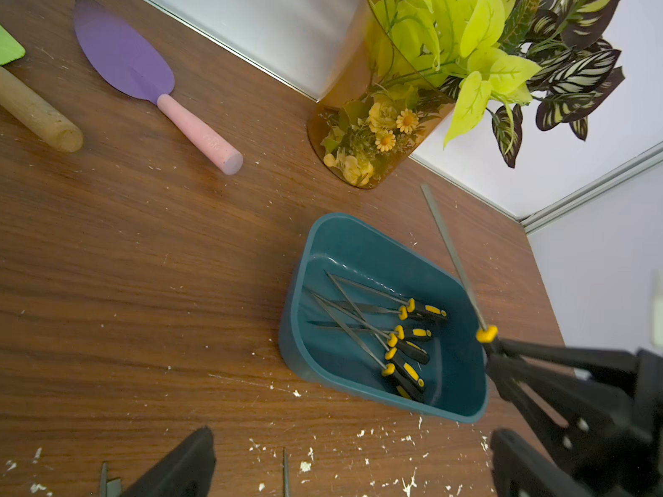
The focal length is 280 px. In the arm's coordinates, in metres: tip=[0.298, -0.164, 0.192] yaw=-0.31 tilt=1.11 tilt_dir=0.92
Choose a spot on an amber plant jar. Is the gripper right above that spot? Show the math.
Amber plant jar: at (380, 109)
Spot straight below the gripper: (222, 447)
Gap right in the image ≈ 0.083 m
Gap up in the image ≈ 0.326 m
Image right, in the arm's axes = (cos(yaw), sin(yaw)) = (cos(-0.31), sin(-0.31)) = (0.952, -0.305)
Image up, in the arm's axes = (-sin(yaw), cos(yaw)) = (0.305, 0.952)
Move = gap right × image right + gap up × image up = 0.083 × (0.952, -0.305) + 0.326 × (0.305, 0.952) = (0.178, 0.285) m
Goal = tip + move = (0.298, -0.164) + (0.178, 0.285) = (0.476, 0.121) m
Length of the move = √(0.178² + 0.285²) = 0.336 m
Lined up (within 0.02 m)? 0.336 ≥ 0.02, so no
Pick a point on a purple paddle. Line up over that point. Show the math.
Purple paddle: at (125, 58)
Spot straight below the gripper: (222, 447)
Gap right in the image ≈ -0.170 m
Gap up in the image ≈ 0.327 m
Image right, in the arm's axes = (cos(yaw), sin(yaw)) = (cos(-0.31), sin(-0.31)) = (0.952, -0.305)
Image up, in the arm's axes = (-sin(yaw), cos(yaw)) = (0.305, 0.952)
Move = gap right × image right + gap up × image up = -0.170 × (0.952, -0.305) + 0.327 × (0.305, 0.952) = (-0.062, 0.363) m
Goal = tip + move = (0.298, -0.164) + (-0.062, 0.363) = (0.236, 0.199) m
Length of the move = √((-0.062)² + 0.363²) = 0.368 m
Already lined up (within 0.02 m)? 0.368 ≥ 0.02, so no
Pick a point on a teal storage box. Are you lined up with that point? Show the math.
Teal storage box: at (346, 249)
Spot straight below the gripper: (222, 447)
Gap right in the image ≈ 0.091 m
Gap up in the image ≈ 0.188 m
Image right, in the arm's axes = (cos(yaw), sin(yaw)) = (cos(-0.31), sin(-0.31)) = (0.952, -0.305)
Image up, in the arm's axes = (-sin(yaw), cos(yaw)) = (0.305, 0.952)
Move = gap right × image right + gap up × image up = 0.091 × (0.952, -0.305) + 0.188 × (0.305, 0.952) = (0.144, 0.151) m
Goal = tip + move = (0.298, -0.164) + (0.144, 0.151) = (0.442, -0.013) m
Length of the move = √(0.144² + 0.151²) = 0.209 m
Lined up (within 0.02 m)? 0.209 ≥ 0.02, so no
